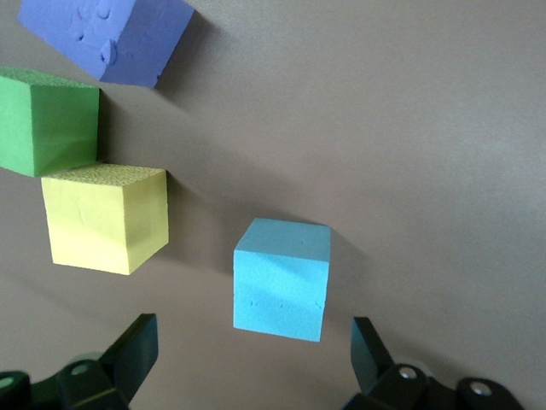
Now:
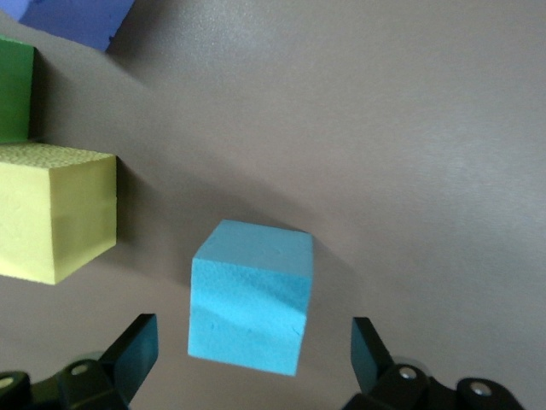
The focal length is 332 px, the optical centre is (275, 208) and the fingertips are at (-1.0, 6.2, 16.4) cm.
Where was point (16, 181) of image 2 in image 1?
[99, 197]
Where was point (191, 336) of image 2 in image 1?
[235, 311]
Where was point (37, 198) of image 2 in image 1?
[114, 209]
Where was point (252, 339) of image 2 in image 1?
[283, 313]
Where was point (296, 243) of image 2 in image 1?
[317, 235]
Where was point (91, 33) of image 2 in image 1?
[145, 77]
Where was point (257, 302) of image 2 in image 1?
[287, 283]
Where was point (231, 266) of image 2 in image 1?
[264, 255]
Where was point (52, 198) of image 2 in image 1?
[125, 208]
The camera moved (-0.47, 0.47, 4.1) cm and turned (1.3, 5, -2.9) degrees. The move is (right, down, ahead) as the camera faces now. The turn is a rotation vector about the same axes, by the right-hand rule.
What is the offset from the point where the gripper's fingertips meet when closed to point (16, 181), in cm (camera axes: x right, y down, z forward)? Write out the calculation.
Same point in image 1: (99, 197)
Lens distortion: small
With the camera's turn undone = (99, 197) rotated by (-1.3, -5, 2.9) degrees = (61, 194)
Parallax in x = 61 - 16 = 45 px
Pixels from centre = 61 - 275 = -214 px
Depth = (focal length · move right - pixels from centre · move ahead) / parallax = (332 · (-0.47) - (-214) · 4.1) / 45 = (-156.04 - (-877.4)) / 45 = 721.36 / 45 = 16.0 cm
Right of the camera = (x - centre x) · depth / focal length = (16 - 275) · 16.0 / 332 = -12.5 cm
Down from the camera = (y - centre y) · depth / focal length = (181 - 208) · 16.0 / 332 = -1.3 cm
Offset = (right, down, depth) - fingertips = (-12.5, -1.3, 16.0) - (-1.0, 6.2, 16.4) = (-11.5, -7.5, -0.4) cm
Is that point where the fingertips would close? no
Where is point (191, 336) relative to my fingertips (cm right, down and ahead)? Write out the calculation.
Same point in image 1: (235, 311)
Lens distortion: small
With the camera's turn undone = (235, 311) rotated by (-1.3, -5, 2.9) degrees = (199, 318)
Parallax in y = 318 - 336 = -18 px
Pixels from centre = 318 - 208 = 110 px
Depth = (focal length · move down - pixels from centre · move ahead) / parallax = (332 · 0.47 - 110 · 4.1) / (-18) = (156.04 - 451) / (-18) = -294.96 / (-18) = 16.4 cm
Right of the camera = (x - centre x) · depth / focal length = (191 - 275) · 16.4 / 332 = -4.1 cm
Down from the camera = (y - centre y) · depth / focal length = (336 - 208) · 16.4 / 332 = 6.3 cm
Offset = (right, down, depth) - fingertips = (-4.1, 6.3, 16.4) - (-1.0, 6.2, 16.4) = (-3.1, 0.1, 0.0) cm
Is that point where the fingertips would close? maybe
